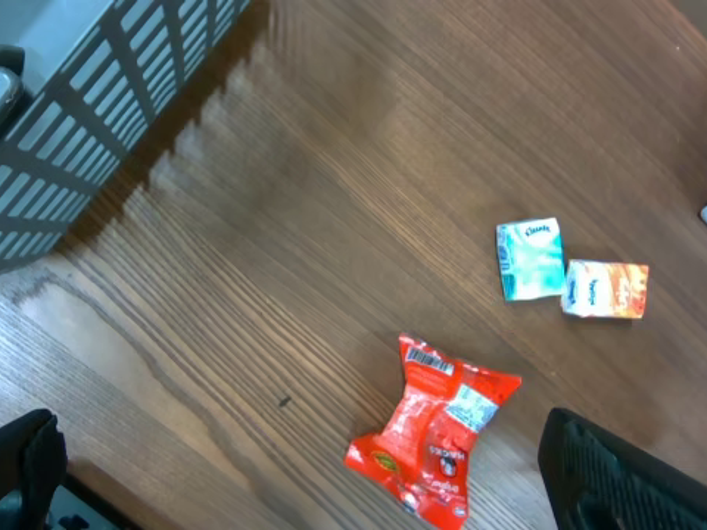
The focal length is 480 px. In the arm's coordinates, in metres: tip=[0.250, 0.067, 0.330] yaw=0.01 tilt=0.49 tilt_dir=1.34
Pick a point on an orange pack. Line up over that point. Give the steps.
Orange pack: at (411, 457)
Going straight down, the gripper lands at: (253, 308)
Gap right in the picture ≈ 0.139 m
Gap up in the picture ≈ -0.127 m
Picture right, in the arm's axes = (cos(yaw), sin(yaw)) = (cos(0.01), sin(0.01)) = (1.000, 0.010)
Picture up, in the arm's axes = (-sin(yaw), cos(yaw)) = (-0.010, 1.000)
Move = gap right × picture right + gap up × picture up = 0.139 × (1.000, 0.010) + (-0.127) × (-0.010, 1.000) = (0.140, -0.126) m
Target = tip + move = (0.250, 0.067) + (0.140, -0.126) = (0.390, -0.059) m
Distance to move = √(0.140² + (-0.126)²) = 0.188 m
Lined up to begin with (within 0.02 m)? 0.188 ≥ 0.02, so no
